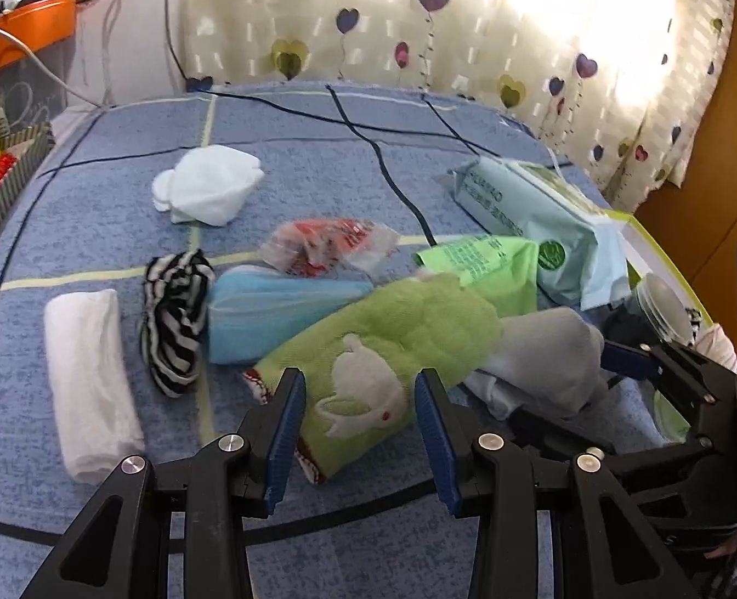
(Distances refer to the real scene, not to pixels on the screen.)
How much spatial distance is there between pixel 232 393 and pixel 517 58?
74.2cm

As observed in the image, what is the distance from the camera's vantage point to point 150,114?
0.303m

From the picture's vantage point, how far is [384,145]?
338 mm

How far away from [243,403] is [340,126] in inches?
13.11

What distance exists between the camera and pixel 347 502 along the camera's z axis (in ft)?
0.416

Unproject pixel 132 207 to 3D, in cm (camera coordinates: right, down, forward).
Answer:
(-17.8, -6.9, 20.3)

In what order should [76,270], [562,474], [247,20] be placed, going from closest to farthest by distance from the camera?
[562,474] → [76,270] → [247,20]

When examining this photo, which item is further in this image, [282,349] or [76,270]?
[76,270]

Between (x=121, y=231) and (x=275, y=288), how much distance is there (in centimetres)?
13.7

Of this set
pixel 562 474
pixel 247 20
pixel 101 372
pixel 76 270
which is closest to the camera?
pixel 562 474

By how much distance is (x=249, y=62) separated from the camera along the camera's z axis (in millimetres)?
392

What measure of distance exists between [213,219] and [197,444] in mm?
138

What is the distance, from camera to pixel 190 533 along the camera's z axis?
1.78 inches

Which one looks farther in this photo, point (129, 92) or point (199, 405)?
point (129, 92)

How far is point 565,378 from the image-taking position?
0.490 ft

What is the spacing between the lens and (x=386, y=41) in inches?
17.03

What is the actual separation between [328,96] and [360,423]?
444 mm

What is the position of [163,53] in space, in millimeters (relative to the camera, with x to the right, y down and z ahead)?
(-327, -396, 357)

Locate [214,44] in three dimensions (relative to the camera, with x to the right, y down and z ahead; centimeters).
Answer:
(-21.8, -36.7, 34.3)

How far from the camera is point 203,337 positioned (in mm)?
153

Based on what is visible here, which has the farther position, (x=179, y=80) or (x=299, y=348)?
(x=179, y=80)

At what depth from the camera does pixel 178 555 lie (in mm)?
91

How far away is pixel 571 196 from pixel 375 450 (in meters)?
0.234
